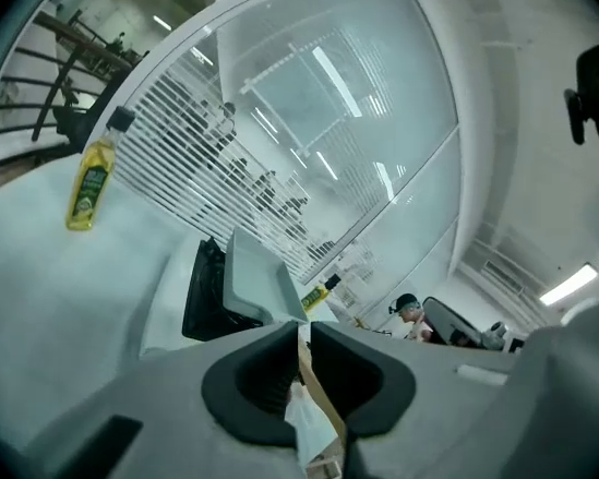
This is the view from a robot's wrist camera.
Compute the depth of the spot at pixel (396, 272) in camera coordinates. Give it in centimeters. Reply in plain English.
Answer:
The camera is 132.4 cm from the spot at pixel (396, 272).
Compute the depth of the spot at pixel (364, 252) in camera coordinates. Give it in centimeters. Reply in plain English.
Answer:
The camera is 96.4 cm from the spot at pixel (364, 252).
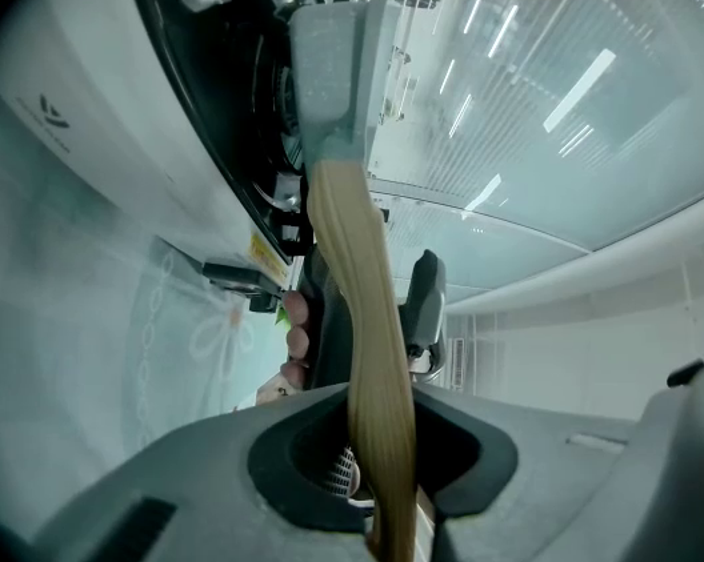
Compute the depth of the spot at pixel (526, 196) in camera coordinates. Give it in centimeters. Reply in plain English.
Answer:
The camera is 56.1 cm from the spot at pixel (526, 196).
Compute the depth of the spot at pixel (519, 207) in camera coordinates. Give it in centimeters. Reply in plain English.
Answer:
The camera is 62.4 cm from the spot at pixel (519, 207).
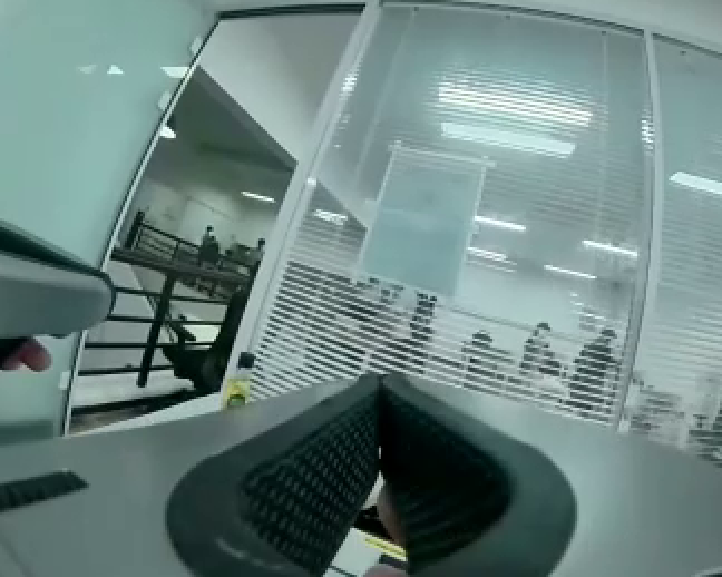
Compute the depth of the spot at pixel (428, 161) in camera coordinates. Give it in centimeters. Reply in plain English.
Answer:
The camera is 95.7 cm from the spot at pixel (428, 161).
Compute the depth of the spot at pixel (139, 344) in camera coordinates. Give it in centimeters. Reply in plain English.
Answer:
The camera is 202.2 cm from the spot at pixel (139, 344).
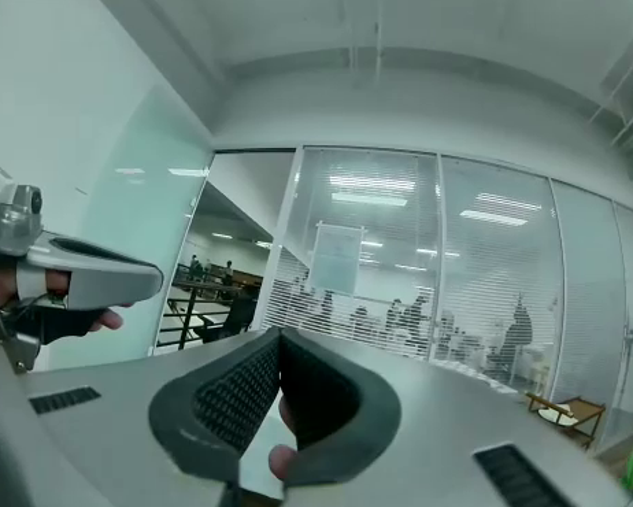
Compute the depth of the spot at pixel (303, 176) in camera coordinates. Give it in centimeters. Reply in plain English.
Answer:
The camera is 150.9 cm from the spot at pixel (303, 176).
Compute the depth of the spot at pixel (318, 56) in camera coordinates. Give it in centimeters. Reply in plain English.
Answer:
The camera is 162.2 cm from the spot at pixel (318, 56).
